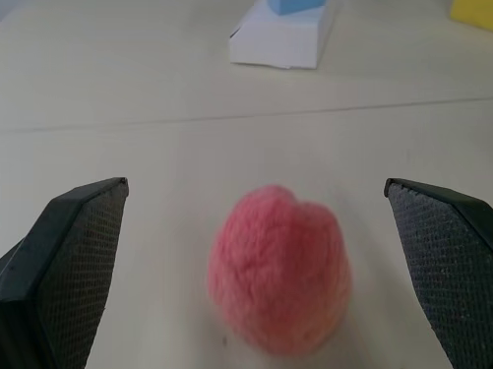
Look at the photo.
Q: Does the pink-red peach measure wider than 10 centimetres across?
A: No.
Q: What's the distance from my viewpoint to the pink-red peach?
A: 13.4 centimetres.
